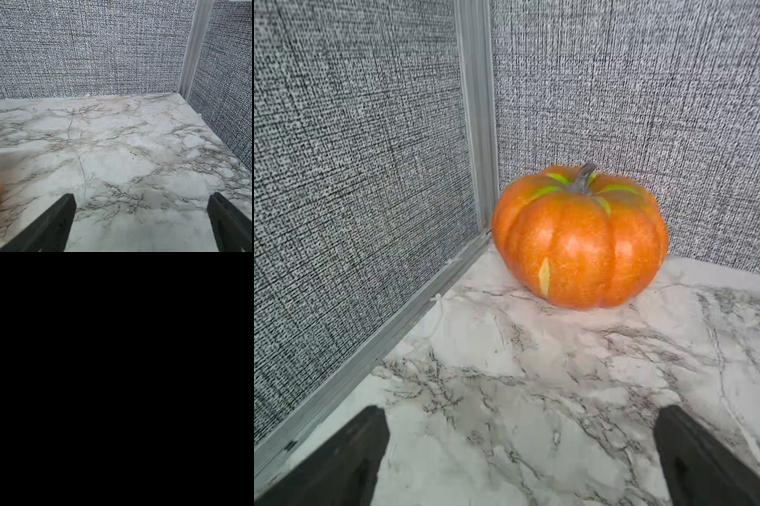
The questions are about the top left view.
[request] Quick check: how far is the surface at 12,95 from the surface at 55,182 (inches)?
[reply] about 15.8 in
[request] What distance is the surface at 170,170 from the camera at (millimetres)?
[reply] about 291 mm
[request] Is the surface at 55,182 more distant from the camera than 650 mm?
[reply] no
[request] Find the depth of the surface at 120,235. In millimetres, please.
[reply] about 209 mm
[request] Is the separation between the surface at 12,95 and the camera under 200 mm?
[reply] no
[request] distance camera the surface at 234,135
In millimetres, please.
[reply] about 340 mm
